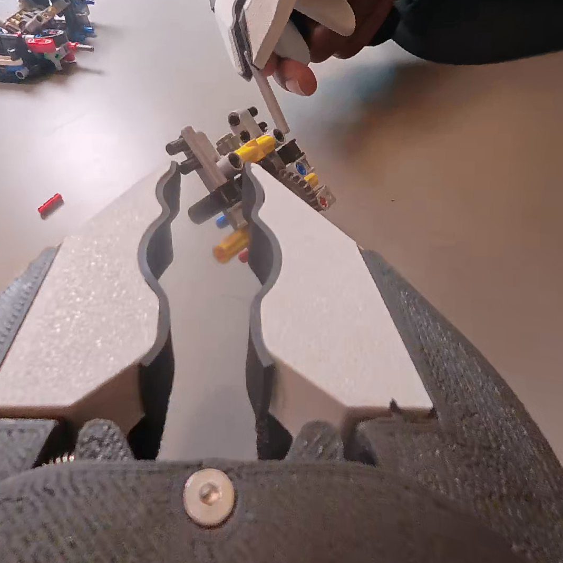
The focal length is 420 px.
Q: what is distance between the point at 52,301 and the partly built chassis at 35,29
(Unit: cm)
A: 33.1 cm
Q: Looking at this photo, what's the depth of the point at 361,99, in cm?
A: 27.7 cm
Q: How much distance separates the camera from the point at 533,59, in cm?
A: 29.8 cm
Q: So how far away from us is the stray red pin at 50,204 in this picture, in cm?
A: 21.9 cm
